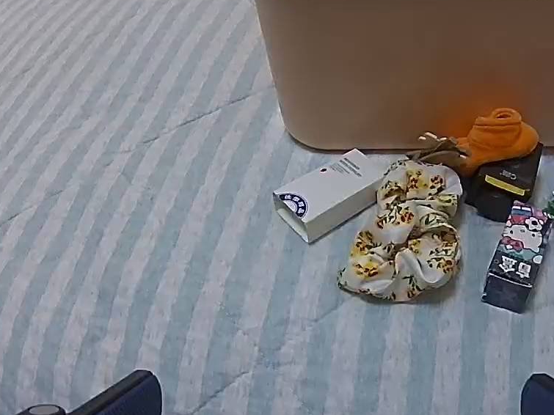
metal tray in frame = No
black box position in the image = (x=503, y=188)
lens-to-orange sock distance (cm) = 28
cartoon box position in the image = (x=519, y=254)
